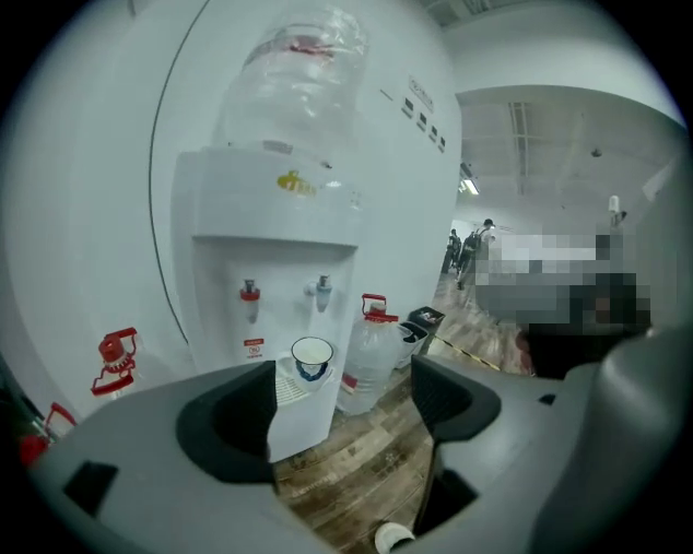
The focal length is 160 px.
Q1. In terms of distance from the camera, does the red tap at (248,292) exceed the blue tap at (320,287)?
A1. No.

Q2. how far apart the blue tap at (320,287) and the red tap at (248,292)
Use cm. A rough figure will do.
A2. About 10 centimetres.

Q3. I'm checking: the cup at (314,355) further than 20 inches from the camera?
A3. No.

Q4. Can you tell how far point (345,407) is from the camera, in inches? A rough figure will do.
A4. About 24 inches.

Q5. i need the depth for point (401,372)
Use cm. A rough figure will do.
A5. About 91 centimetres.

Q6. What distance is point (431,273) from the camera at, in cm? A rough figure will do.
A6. About 116 centimetres.

